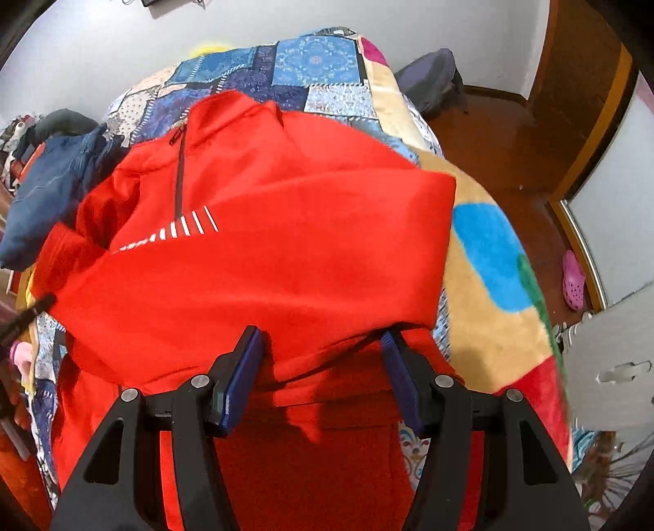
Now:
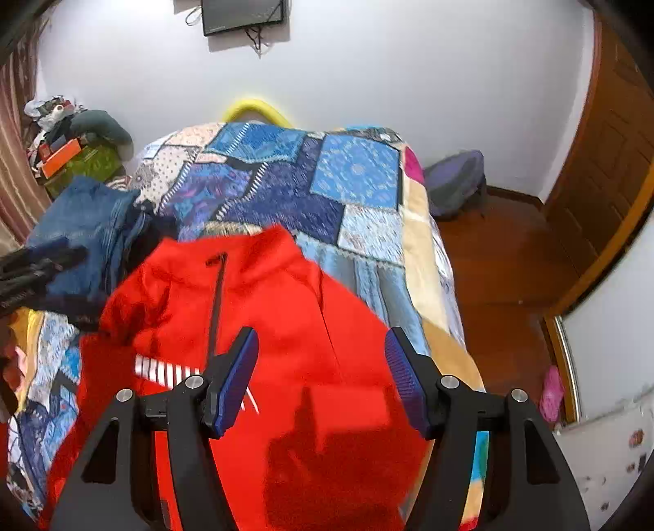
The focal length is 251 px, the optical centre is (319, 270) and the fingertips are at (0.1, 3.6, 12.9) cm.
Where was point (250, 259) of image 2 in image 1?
[208, 114]
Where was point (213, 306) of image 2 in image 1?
[177, 169]
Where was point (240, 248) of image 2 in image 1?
[198, 110]
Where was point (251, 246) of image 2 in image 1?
[207, 105]
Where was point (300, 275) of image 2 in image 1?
[263, 117]
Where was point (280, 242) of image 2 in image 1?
[238, 97]
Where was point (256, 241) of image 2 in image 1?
[212, 101]
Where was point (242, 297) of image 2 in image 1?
[204, 149]
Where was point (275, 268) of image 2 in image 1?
[236, 116]
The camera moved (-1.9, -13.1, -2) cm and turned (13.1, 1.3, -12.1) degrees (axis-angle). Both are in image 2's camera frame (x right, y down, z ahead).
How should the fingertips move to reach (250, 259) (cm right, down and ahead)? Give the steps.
Match in image 1: (208, 114)
Lens distortion: too large to triangulate
Depth by eye ≈ 28.8 cm
Right of the camera ≈ -8.1 cm
Down from the camera ≈ -1.4 cm
From the fingertips = (right, down, depth) − fingertips = (-8.1, -1.4, 28.8) − (0.1, 3.6, 12.9) = (-8.2, -5.0, 15.9) cm
Would closing now pinch that exact spot? no
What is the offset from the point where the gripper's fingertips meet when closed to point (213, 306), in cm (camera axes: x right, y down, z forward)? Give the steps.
Match in image 1: (177, 169)
Lens distortion: too large to triangulate
Depth by eye ≈ 27.7 cm
Right of the camera ≈ -12.5 cm
Down from the camera ≈ 4.2 cm
From the fingertips = (right, down, depth) − fingertips = (-12.5, 4.2, 27.7) − (0.1, 3.6, 12.9) = (-12.6, 0.6, 14.8) cm
Would closing now pinch that exact spot? no
